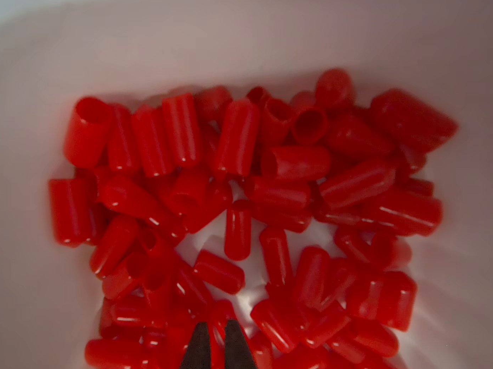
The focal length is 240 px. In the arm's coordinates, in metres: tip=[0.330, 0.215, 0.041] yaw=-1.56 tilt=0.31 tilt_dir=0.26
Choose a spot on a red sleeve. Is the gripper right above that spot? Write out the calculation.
Red sleeve: at (222, 311)
Going straight down, the gripper lands at: (217, 310)
Offset right in the picture: about 0.002 m
Offset up in the picture: about 0.000 m
Picture right, in the arm's axes = (cos(yaw), sin(yaw)) = (cos(-1.56), sin(-1.56)) = (0.011, -1.000)
Picture up, in the arm's axes = (-sin(yaw), cos(yaw)) = (1.000, 0.011)
Move = offset right * picture right + offset up * picture up = 0.002 * (0.011, -1.000) + 0.000 * (1.000, 0.011) = (0.000, -0.002) m
New position = tip + move = (0.330, 0.215) + (0.000, -0.002) = (0.330, 0.213) m
Length of the move = sqrt(0.000^2 + (-0.002)^2) = 0.002 m
Lined up (within 0.02 m)? 0.002 < 0.02, so yes
